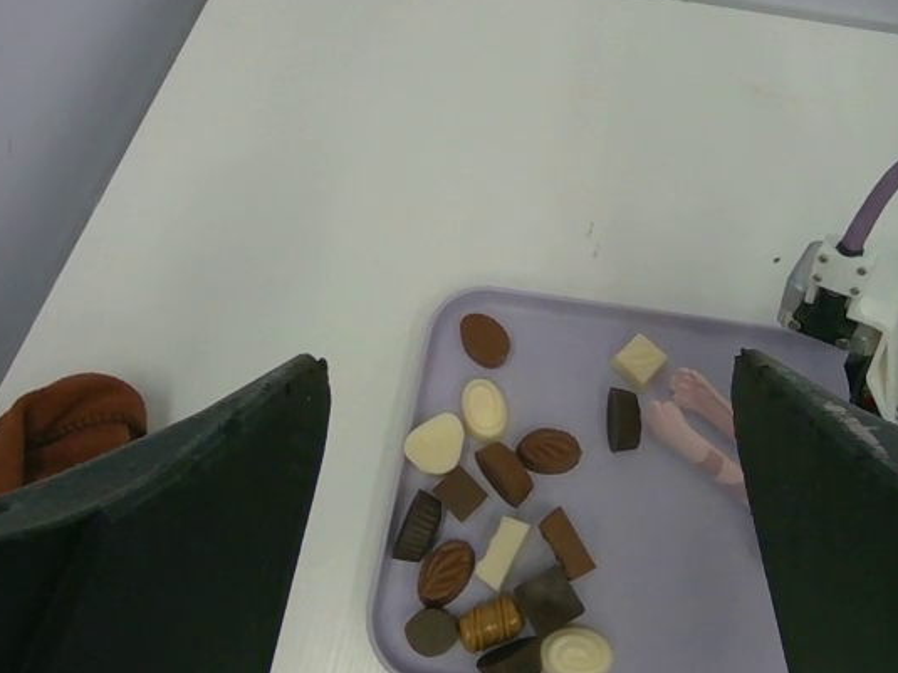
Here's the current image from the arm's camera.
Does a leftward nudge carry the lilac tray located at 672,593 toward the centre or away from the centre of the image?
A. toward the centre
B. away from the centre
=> A
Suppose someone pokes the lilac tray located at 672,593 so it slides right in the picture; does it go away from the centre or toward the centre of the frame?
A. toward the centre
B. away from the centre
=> B
